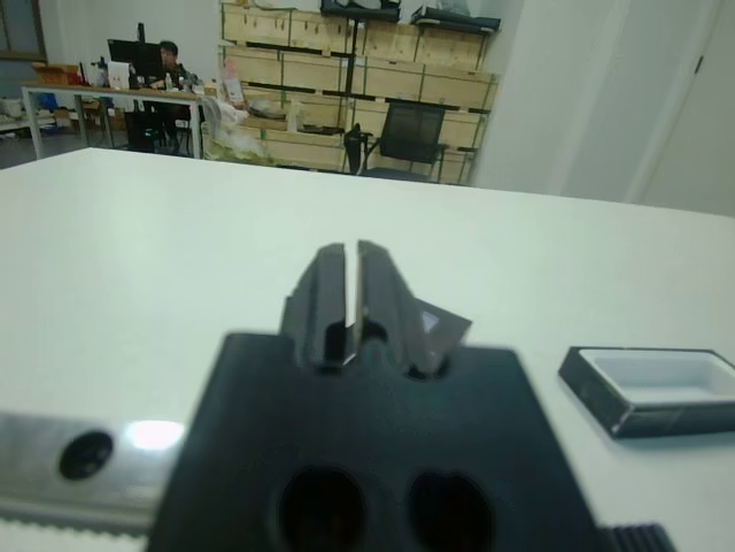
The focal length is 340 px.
Depth ordering question: point column 527, row 100 in front of point column 481, row 52 relative to the camera? (Y/N) Y
distance from camera to point column 21, row 185? 0.44 meters
Estimate depth: point column 526, row 35. 1.89 meters
